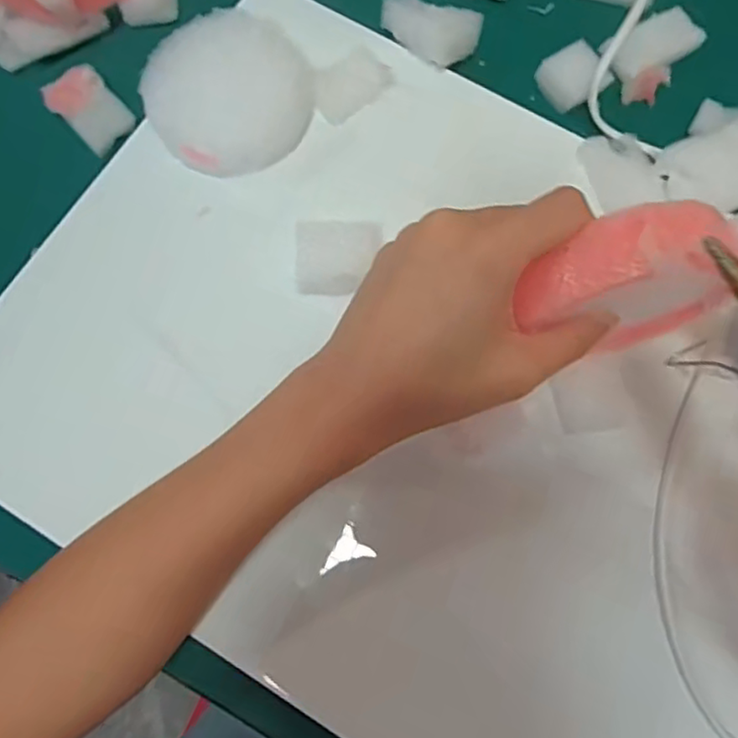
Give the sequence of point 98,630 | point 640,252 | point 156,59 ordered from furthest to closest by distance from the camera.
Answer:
point 156,59 > point 98,630 > point 640,252

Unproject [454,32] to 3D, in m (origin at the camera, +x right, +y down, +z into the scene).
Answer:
(0.046, -0.179, 0.330)

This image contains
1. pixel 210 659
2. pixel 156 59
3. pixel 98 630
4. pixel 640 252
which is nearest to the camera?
pixel 640 252

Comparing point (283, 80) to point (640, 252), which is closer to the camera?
point (640, 252)

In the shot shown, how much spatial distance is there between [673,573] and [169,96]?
1.056 feet

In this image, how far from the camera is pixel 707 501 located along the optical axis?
28.3 cm

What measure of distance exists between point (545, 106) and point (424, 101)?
0.216ft

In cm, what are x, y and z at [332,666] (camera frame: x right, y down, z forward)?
(-1.5, 12.6, 28.5)

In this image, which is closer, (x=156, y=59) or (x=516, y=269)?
(x=516, y=269)

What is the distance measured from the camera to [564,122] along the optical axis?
1.098 ft

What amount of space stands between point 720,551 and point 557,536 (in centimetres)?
6.9

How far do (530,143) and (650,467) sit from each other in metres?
0.173

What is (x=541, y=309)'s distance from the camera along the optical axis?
0.219 meters

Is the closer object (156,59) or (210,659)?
(210,659)

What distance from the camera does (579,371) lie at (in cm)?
29.7

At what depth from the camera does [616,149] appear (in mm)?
317

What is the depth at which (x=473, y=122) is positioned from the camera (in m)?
0.334

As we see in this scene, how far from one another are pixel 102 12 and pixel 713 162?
1.079 ft

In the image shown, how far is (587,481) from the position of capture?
29.4 centimetres

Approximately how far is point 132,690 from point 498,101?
31.9 cm

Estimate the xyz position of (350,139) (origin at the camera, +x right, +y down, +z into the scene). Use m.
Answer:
(-0.009, -0.122, 0.335)

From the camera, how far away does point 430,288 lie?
0.210 m

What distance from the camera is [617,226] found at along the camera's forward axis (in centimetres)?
20.7
